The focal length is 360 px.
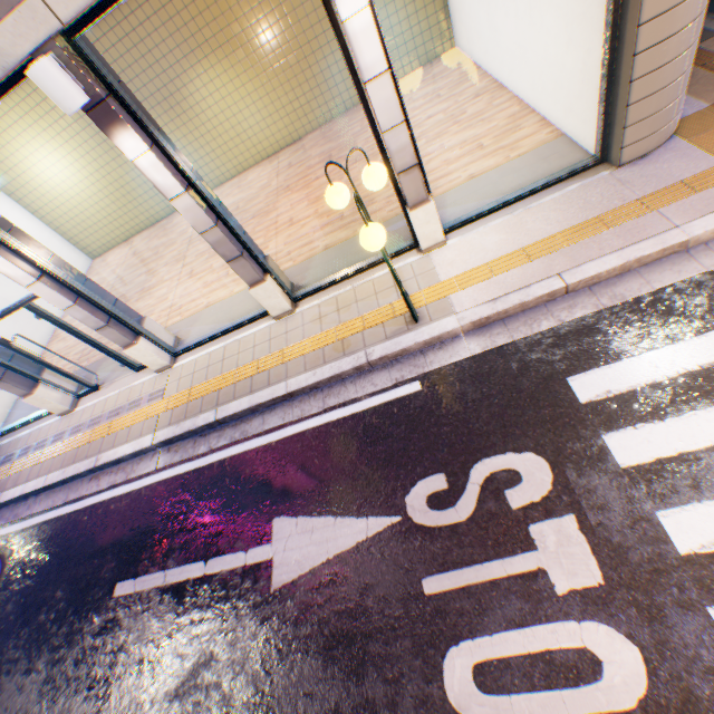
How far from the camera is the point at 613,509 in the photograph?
129 inches

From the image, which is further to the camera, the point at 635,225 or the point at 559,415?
the point at 635,225

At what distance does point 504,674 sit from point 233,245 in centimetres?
586

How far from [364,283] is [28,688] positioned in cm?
752

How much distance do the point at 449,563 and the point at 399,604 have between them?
64cm

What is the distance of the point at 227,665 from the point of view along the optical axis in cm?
397

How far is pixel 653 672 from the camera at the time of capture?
268cm

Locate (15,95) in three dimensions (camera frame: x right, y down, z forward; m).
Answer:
(-9.01, -6.89, 9.41)

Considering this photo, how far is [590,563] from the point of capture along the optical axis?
10.3 ft

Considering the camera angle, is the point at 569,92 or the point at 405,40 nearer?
the point at 569,92

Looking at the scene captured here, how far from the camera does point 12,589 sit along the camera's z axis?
238 inches

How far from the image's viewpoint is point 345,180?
27.9ft

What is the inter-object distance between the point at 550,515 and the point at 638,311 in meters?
2.59

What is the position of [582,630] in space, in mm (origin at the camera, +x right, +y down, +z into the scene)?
(1868, 2264, 2951)

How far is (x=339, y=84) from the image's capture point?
1012 centimetres

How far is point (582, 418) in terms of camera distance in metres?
3.80

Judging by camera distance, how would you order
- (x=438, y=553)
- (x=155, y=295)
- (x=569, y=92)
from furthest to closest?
(x=155, y=295) > (x=569, y=92) > (x=438, y=553)

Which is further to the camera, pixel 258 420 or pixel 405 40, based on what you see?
pixel 405 40

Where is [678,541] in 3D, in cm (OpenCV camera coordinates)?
(270, 155, 299)

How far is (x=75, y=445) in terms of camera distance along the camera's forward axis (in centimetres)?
722

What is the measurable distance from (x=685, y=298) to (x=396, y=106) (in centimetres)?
398

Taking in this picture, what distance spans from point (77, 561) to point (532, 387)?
24.2 ft

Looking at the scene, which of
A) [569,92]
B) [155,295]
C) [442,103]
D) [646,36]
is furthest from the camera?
[155,295]
